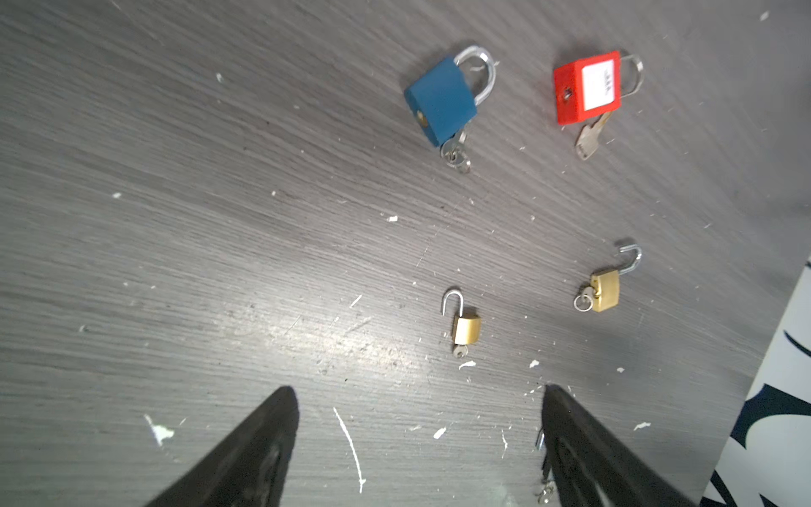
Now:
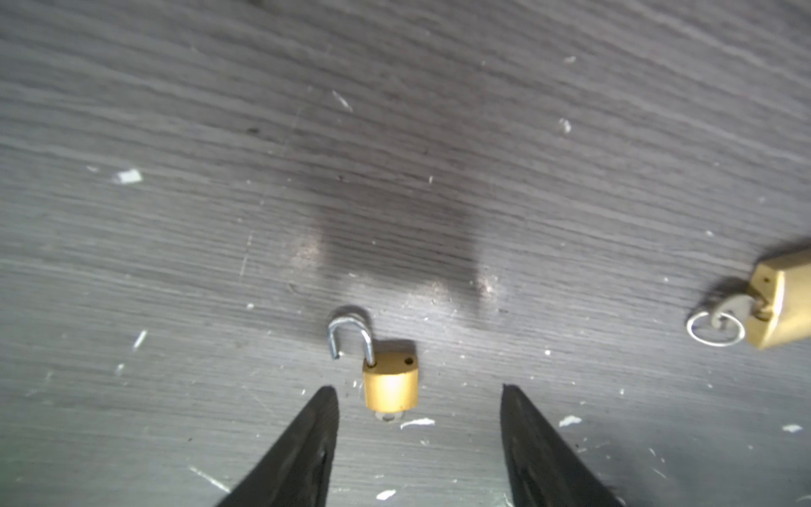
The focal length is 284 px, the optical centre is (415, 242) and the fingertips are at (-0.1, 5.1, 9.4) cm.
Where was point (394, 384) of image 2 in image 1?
[468, 325]
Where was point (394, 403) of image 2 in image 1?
[466, 338]
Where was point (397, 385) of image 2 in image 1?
[469, 326]
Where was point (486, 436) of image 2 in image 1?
[497, 375]
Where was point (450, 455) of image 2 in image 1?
[479, 392]
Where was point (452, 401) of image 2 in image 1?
[485, 348]
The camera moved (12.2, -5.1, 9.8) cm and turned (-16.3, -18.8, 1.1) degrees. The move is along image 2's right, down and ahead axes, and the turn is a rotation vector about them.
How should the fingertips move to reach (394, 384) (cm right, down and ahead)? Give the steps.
In image 1: (468, 325)
Lens distortion: small
With the camera's turn undone = (468, 325) rotated by (16.3, 18.8, -1.1) degrees = (571, 244)
Disparity in x = 571 - 394 = 177 px
Pixels from centre = 571 - 415 = 156 px
Depth = (focal length · move right - pixels from centre · move ahead) / disparity = (284 · 12.2 - 156 · 9.8) / 177 = (3464.8 - 1528.8) / 177 = 1936 / 177 = 10.9 cm
Right of the camera ≈ -0.8 cm
Down from the camera ≈ 5.1 cm
From the fingertips = (right, down, depth) - fingertips = (-0.8, 5.1, 10.9) - (-0.1, 5.1, 9.4) = (-0.7, 0.0, 1.5) cm
Between the fingers? maybe
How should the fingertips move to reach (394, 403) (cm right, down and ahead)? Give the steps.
In image 1: (466, 338)
Lens distortion: small
With the camera's turn undone = (466, 338) rotated by (16.3, 18.8, -1.1) degrees = (568, 257)
Disparity in x = 568 - 394 = 174 px
Pixels from centre = 568 - 415 = 153 px
Depth = (focal length · move right - pixels from centre · move ahead) / disparity = (284 · 12.2 - 153 · 9.8) / 174 = (3464.8 - 1499.4) / 174 = 1965.4 / 174 = 11.3 cm
Right of the camera ≈ -0.9 cm
Down from the camera ≈ 6.0 cm
From the fingertips = (right, down, depth) - fingertips = (-0.9, 6.0, 11.3) - (-0.1, 5.1, 9.4) = (-0.8, 0.9, 1.9) cm
Between the fingers? maybe
